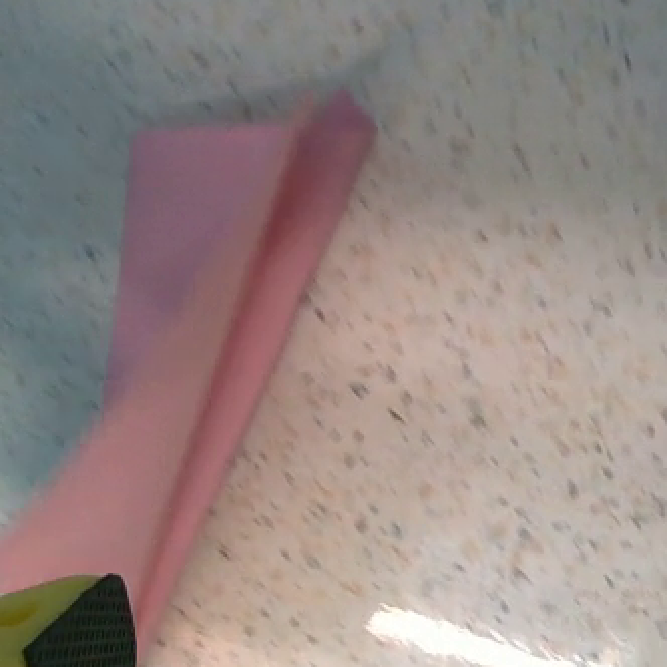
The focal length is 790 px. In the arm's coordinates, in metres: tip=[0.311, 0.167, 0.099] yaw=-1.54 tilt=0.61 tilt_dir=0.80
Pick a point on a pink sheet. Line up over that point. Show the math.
Pink sheet: pixel (236, 209)
Going straight down, the gripper lands at: (582, 467)
Gap right in the picture ≈ -0.090 m
Gap up in the picture ≈ 0.061 m
Picture right, in the arm's axes = (cos(yaw), sin(yaw)) = (cos(-1.54), sin(-1.54)) = (0.031, -1.000)
Picture up, in the arm's axes = (-sin(yaw), cos(yaw)) = (1.000, 0.031)
Move = gap right * picture right + gap up * picture up = -0.090 * (0.031, -1.000) + 0.061 * (1.000, 0.031) = (0.058, 0.092) m
New position = tip + move = (0.311, 0.167) + (0.058, 0.092) = (0.369, 0.259) m
Length of the move = sqrt(0.058^2 + 0.092^2) = 0.109 m
Lined up already (within 0.02 m)? 0.109 >= 0.02, so no
